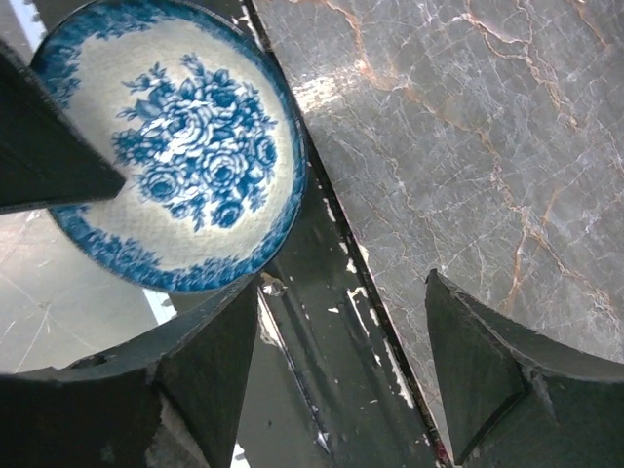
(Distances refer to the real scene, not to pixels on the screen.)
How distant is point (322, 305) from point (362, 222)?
56 mm

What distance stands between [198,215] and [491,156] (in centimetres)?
16.6

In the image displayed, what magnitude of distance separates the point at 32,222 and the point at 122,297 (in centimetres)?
7.1

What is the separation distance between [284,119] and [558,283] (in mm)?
183

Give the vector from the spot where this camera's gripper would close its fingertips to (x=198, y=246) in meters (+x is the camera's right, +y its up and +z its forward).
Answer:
(-0.066, 0.011, 0.063)

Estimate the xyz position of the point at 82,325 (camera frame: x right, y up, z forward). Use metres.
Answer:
(-0.143, -0.057, 0.274)

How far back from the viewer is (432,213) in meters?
0.24

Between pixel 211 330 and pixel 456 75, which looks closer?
pixel 211 330

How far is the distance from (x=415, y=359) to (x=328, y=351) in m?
0.05

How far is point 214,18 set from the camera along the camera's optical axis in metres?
0.16

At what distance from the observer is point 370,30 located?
0.783 feet

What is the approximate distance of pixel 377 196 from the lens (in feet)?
0.81

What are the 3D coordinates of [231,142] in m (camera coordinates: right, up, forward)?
(-0.039, 0.045, 0.210)

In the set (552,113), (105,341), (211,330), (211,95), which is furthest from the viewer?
(105,341)

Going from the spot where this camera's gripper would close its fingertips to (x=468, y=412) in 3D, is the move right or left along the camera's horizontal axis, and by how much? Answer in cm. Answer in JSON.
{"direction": "right", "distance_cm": 2.5}

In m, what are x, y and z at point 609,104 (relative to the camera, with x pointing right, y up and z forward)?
(0.169, 0.073, 0.224)

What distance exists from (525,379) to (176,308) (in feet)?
0.76

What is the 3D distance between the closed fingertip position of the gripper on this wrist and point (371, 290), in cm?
11.1

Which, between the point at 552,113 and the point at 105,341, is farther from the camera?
the point at 105,341

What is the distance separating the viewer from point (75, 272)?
27.2 cm

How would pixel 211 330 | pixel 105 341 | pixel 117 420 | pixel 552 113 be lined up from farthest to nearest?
pixel 105 341 > pixel 552 113 > pixel 211 330 > pixel 117 420

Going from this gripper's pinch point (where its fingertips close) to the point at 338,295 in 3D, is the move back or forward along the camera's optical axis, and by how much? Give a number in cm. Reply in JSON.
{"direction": "forward", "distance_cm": 10.4}

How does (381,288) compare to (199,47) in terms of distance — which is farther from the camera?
(381,288)

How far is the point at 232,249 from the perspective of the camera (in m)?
0.20

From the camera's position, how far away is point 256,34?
248mm

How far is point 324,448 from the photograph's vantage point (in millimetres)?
261

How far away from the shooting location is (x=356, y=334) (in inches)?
10.02
